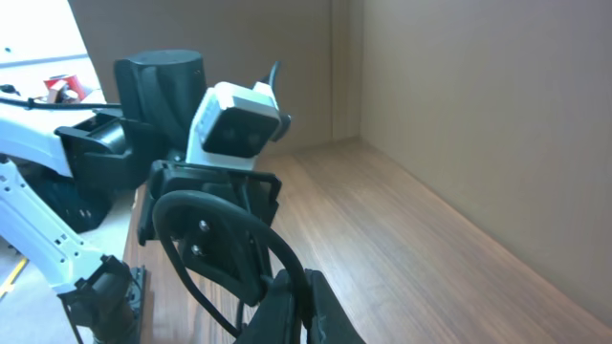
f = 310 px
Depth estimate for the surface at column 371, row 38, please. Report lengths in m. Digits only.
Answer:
0.967
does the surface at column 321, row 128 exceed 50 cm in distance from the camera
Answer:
Yes
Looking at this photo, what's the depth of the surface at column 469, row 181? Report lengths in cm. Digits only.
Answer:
72.5
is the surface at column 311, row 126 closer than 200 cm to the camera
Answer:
Yes
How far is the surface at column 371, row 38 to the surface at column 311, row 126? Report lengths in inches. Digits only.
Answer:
13.5
